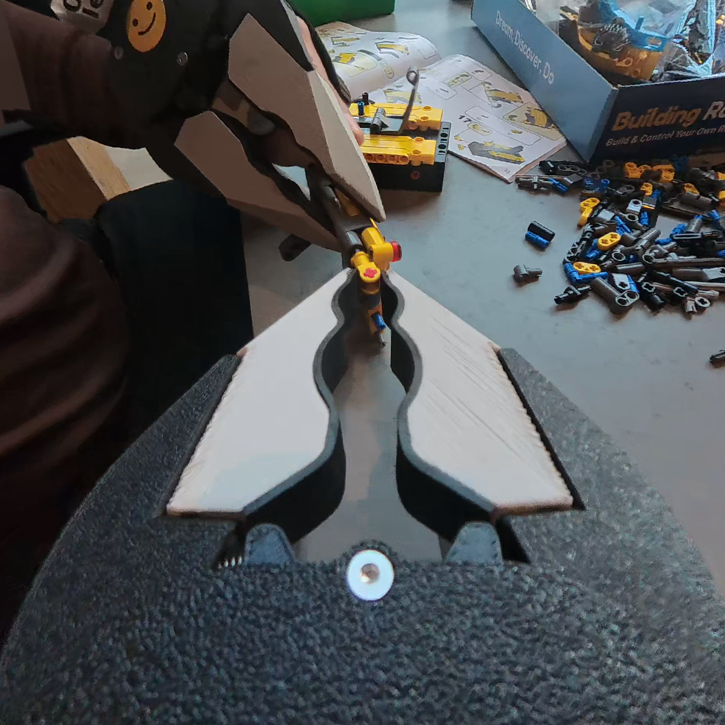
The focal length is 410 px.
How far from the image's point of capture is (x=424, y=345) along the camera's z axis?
0.098 metres

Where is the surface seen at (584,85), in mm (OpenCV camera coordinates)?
(166, -206, 274)

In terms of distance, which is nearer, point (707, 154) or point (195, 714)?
point (195, 714)

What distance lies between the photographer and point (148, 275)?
1.267ft

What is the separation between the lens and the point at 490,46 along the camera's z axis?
1.372ft

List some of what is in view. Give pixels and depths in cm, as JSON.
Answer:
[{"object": "assembly", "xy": [379, 251], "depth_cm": 14.7}, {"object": "yellow-and-black partial build", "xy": [403, 152], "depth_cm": 26.0}, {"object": "blue kit box", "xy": [649, 104], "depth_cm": 25.2}]

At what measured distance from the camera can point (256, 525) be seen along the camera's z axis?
0.066 meters

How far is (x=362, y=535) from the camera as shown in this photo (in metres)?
0.174

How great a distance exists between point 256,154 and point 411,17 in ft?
1.575

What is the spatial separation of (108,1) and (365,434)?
0.755ft

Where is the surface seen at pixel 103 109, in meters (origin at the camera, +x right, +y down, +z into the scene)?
(-0.196, -0.193, 0.293)

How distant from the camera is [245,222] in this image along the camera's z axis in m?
0.279

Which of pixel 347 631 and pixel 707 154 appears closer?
pixel 347 631

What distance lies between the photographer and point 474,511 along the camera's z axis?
0.221 feet

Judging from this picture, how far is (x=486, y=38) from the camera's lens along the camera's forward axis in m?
0.429

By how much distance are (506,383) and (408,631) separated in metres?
0.053

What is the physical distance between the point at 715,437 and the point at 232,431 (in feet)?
0.704
